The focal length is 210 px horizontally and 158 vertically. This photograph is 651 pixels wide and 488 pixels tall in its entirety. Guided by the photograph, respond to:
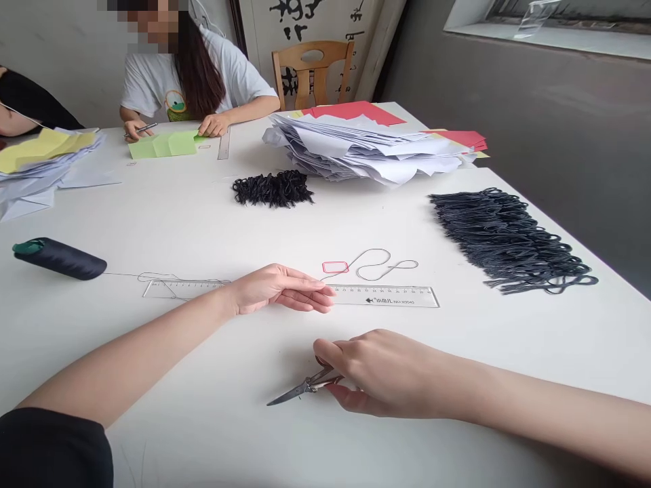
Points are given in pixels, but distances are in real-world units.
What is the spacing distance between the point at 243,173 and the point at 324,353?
1.774ft

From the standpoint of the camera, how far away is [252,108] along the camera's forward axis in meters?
0.75

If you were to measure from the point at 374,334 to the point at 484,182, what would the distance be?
485mm

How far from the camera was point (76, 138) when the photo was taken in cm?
58.8

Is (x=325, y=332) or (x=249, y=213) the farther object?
(x=249, y=213)

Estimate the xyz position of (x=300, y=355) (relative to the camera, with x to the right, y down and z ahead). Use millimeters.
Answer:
(-30, 175, 254)

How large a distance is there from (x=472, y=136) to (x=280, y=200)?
593 millimetres

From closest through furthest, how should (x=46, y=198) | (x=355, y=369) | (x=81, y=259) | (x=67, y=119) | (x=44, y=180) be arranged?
(x=355, y=369) < (x=81, y=259) < (x=46, y=198) < (x=44, y=180) < (x=67, y=119)

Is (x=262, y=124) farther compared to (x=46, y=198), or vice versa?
(x=262, y=124)

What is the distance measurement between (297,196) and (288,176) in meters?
0.07

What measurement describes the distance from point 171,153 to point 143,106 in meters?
0.47

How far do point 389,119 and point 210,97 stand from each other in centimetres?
63.8

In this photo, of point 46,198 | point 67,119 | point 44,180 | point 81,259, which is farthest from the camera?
point 67,119

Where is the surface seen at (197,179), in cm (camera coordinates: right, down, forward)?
(-33.5, -23.0, 50.4)

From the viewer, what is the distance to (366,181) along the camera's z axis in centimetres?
49.1

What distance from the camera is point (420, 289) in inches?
13.25

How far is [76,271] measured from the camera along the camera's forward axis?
0.26 meters

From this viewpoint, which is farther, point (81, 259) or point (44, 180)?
point (44, 180)

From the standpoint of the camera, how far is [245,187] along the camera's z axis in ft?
1.47

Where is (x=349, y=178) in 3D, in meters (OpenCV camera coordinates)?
(0.045, -0.186, 0.485)

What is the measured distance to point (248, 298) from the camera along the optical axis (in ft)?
0.74

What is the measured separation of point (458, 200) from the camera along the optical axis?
45.5 centimetres

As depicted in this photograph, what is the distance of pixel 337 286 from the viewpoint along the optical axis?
32.3cm
